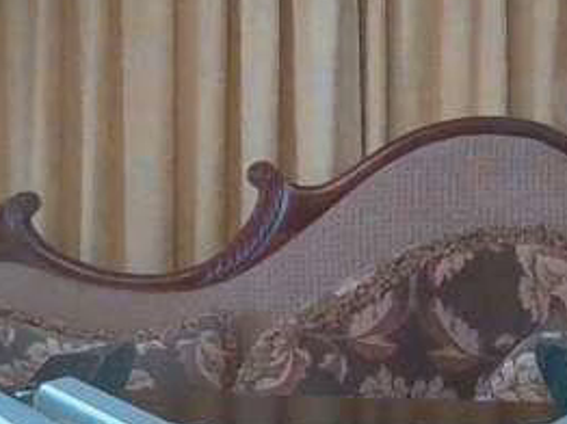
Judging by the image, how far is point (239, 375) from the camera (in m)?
1.69

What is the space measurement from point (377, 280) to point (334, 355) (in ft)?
0.56

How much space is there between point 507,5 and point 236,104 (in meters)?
0.82

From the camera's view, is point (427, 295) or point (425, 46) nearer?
point (427, 295)

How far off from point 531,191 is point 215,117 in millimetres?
985

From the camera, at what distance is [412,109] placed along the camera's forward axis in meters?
2.45

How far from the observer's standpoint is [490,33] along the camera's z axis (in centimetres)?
237.6

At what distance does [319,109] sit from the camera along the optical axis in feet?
7.78

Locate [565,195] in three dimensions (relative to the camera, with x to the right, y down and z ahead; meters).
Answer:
(0.615, -0.037, 1.833)

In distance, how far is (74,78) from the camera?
246.1 cm

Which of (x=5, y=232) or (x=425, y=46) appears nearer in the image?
(x=5, y=232)

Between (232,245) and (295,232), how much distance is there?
0.15 metres

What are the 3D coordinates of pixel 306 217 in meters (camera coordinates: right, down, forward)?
(0.053, 0.010, 1.936)

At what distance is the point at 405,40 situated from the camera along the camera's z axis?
2.41 meters

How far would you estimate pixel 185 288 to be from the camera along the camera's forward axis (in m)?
1.93

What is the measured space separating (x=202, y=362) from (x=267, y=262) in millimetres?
296

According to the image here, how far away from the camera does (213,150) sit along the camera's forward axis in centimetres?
245.5

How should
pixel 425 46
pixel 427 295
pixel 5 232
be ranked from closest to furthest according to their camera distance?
pixel 427 295, pixel 5 232, pixel 425 46

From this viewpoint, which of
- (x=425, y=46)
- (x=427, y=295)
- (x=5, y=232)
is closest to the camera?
(x=427, y=295)

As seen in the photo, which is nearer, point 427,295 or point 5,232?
point 427,295

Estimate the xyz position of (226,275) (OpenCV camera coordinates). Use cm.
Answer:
(-12.9, 14.3, 194.3)

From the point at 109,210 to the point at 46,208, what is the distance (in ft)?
0.60

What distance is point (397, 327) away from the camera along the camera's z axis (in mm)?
1633
